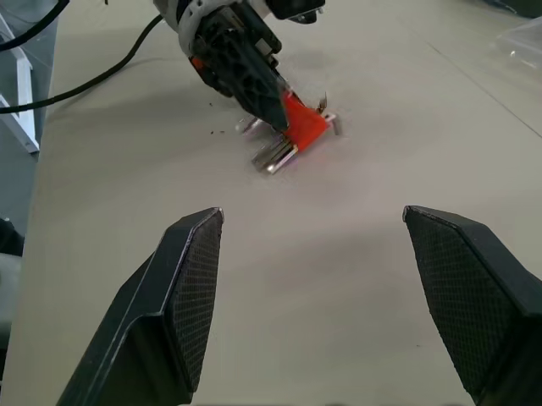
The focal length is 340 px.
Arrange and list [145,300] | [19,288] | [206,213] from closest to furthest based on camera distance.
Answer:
1. [145,300]
2. [206,213]
3. [19,288]

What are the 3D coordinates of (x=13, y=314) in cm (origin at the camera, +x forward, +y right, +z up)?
(18.7, -14.3, -6.3)

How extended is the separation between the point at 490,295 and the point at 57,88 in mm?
376

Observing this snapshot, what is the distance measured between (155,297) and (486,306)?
0.205 feet

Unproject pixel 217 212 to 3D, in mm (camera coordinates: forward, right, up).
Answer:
(97, -14, -3)

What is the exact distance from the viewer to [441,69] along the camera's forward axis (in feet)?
1.166

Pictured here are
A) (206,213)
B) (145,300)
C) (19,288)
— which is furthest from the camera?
(19,288)

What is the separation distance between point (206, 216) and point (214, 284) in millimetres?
18

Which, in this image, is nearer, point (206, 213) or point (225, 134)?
point (206, 213)

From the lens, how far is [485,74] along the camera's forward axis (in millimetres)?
352

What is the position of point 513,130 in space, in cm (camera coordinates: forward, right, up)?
(29.2, 21.7, 6.4)

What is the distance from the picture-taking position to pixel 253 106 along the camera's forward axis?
0.772 feet

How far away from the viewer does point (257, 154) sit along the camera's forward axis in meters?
0.261

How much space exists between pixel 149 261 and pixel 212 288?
0.022 metres

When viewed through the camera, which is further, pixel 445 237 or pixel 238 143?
pixel 238 143

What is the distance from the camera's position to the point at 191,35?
23.2 centimetres

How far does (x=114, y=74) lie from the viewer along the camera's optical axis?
0.332 m

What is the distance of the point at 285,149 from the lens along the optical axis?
26.0cm

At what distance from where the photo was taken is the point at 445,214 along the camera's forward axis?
0.283 ft

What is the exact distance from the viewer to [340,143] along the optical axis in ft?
0.893

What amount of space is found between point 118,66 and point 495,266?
366 mm

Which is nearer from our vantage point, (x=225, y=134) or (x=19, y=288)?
(x=19, y=288)
